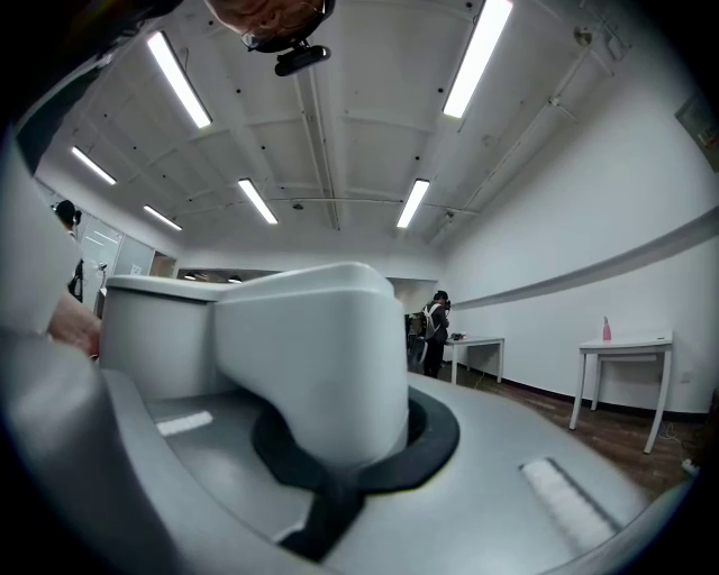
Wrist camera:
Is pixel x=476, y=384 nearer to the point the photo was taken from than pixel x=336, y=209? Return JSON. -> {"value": true}
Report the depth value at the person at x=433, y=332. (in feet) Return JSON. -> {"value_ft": 7.3}
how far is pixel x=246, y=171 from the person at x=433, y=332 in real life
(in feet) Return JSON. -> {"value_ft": 13.9}
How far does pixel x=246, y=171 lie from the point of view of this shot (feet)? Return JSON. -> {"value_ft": 8.0}
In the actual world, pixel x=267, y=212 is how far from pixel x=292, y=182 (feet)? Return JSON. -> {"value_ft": 2.7}
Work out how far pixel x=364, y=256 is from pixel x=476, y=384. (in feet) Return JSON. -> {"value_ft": 11.0}
